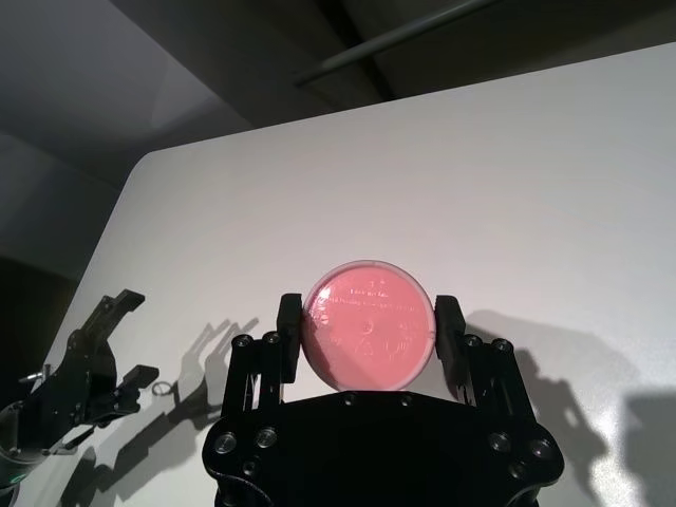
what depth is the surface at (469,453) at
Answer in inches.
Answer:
4.2 in
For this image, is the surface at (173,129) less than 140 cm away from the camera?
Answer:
yes
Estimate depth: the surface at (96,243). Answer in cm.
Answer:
93.9 cm
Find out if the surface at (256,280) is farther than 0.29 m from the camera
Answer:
yes
